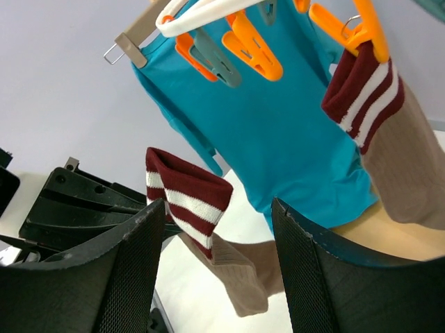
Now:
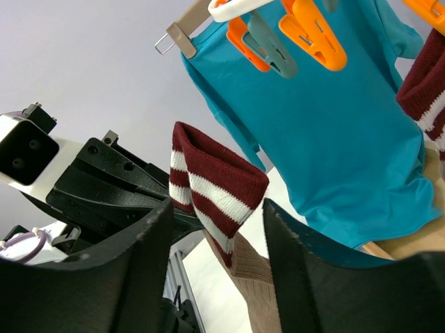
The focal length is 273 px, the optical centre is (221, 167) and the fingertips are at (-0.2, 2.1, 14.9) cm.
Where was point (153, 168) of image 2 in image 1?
[118, 187]
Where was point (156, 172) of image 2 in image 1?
[123, 190]
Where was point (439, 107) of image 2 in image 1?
[355, 111]
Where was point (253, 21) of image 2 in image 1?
[198, 36]
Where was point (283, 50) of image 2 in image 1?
[227, 62]
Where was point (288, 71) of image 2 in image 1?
[233, 81]
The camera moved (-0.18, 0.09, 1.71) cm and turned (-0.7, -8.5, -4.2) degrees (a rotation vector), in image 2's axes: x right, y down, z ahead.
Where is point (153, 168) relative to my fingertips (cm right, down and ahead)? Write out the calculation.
Same point in image 1: (118, 187)
Lens distortion: small
Corrected for the turn = (118, 187) rotated by (0.7, 8.5, 4.2) degrees = (161, 177)
Disparity in y = 177 - 168 = 9 px, too small to triangulate
Depth by eye: about 24.8 cm
Right of the camera = (x - centre x) * depth / focal length = (153 - 221) * 24.8 / 273 = -6.2 cm
Down from the camera = (y - centre y) * depth / focal length = (168 - 167) * 24.8 / 273 = 0.1 cm
From the fingertips = (right, down, depth) - fingertips = (-6.2, 0.1, 24.8) - (-0.2, 2.1, 14.9) = (-6.0, -2.0, 9.9) cm
Between the fingers? no
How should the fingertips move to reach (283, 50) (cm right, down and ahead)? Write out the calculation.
Same point in image 1: (227, 62)
Lens distortion: small
Corrected for the turn = (227, 62) rotated by (0.7, 8.5, 4.2) degrees = (276, 59)
Disparity in y = 59 - 50 = 9 px, too small to triangulate
Depth by eye: about 22.3 cm
Right of the camera = (x - centre x) * depth / focal length = (283 - 221) * 22.3 / 273 = 5.1 cm
Down from the camera = (y - centre y) * depth / focal length = (50 - 167) * 22.3 / 273 = -9.6 cm
From the fingertips = (right, down, depth) - fingertips = (5.1, -9.6, 22.3) - (-0.2, 2.1, 14.9) = (5.3, -11.7, 7.4) cm
Between the fingers? no
